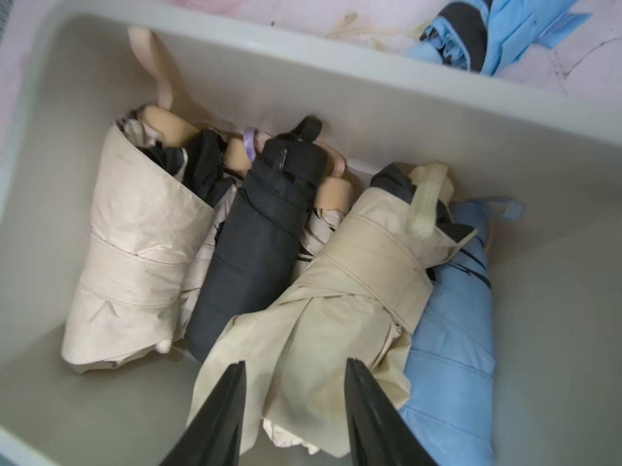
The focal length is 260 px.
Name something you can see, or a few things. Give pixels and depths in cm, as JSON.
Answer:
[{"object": "beige umbrella", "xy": [326, 302], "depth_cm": 12.9}]

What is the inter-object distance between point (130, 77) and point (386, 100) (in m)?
0.15

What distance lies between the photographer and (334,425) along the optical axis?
113 mm

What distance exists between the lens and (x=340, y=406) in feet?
0.38

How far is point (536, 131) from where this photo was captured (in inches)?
3.94

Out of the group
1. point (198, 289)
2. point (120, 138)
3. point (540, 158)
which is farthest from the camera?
point (198, 289)

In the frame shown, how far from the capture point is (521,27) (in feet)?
0.63

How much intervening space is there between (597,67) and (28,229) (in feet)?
1.37

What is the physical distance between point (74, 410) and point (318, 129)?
203 mm

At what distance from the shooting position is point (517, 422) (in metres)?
0.14

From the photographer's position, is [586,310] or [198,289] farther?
[198,289]

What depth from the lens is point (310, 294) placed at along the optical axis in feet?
0.43

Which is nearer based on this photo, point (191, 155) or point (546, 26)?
point (191, 155)

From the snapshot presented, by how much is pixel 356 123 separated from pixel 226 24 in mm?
74

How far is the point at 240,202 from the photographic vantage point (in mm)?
173

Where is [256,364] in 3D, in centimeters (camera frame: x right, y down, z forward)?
(-2.4, 5.3, 11.2)

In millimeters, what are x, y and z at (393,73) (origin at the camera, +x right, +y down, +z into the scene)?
(31, -57, 100)

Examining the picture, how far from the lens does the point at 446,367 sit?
140 mm
